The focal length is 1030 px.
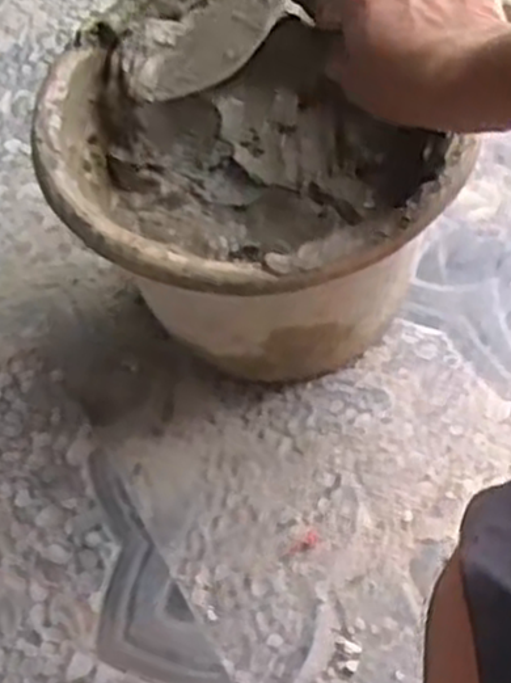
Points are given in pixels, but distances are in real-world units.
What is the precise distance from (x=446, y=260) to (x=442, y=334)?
70 millimetres

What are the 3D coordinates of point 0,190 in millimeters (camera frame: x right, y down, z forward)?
(-211, -126, 883)

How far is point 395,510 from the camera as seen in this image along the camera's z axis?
68.9 centimetres

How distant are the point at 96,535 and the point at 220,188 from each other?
263 mm

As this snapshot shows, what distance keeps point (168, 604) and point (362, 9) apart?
378mm

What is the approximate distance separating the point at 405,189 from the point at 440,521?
22.9 cm

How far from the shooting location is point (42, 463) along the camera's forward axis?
721 mm

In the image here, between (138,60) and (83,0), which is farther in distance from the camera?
(83,0)

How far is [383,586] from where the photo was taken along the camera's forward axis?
0.660m

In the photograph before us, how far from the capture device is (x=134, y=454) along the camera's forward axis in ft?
2.383

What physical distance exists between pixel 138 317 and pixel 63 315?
6.1 centimetres

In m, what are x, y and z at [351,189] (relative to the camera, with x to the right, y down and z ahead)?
(0.069, -0.109, 0.734)

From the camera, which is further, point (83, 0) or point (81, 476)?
point (83, 0)

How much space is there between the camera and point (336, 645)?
2.106 ft

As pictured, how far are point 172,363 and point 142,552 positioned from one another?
151mm

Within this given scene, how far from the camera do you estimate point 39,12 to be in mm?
1003

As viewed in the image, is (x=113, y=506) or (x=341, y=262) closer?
(x=341, y=262)

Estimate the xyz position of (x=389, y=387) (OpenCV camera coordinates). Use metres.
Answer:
(0.098, 0.034, 0.743)

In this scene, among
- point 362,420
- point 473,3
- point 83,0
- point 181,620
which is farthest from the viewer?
point 83,0

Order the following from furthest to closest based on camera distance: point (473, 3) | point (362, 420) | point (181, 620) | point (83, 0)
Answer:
point (83, 0)
point (362, 420)
point (181, 620)
point (473, 3)

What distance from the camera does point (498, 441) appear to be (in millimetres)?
713

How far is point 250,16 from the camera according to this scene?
0.641 m

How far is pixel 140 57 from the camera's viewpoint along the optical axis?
2.259ft
